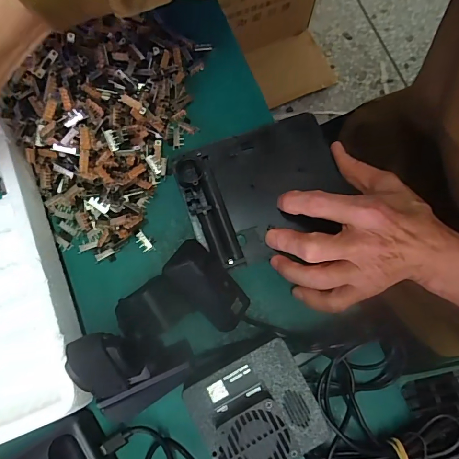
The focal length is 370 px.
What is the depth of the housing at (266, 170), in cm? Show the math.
Edge pixels: (200, 244), (357, 190)
True span ≈ 13.7 cm
Span in pixels = √((357 - 200)² + (244 - 190)²) = 166 px
Distance from the camera = focal length × true span / span in pixels = 370 × 13.7 / 166 = 30.5 cm
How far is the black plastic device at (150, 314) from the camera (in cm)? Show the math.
Edge pixels: (91, 393), (229, 273)
True span ≈ 12.5 cm
Span in pixels = √((229 - 91)² + (393 - 273)²) = 183 px
Distance from the camera = focal length × true span / span in pixels = 370 × 12.5 / 183 = 25.3 cm
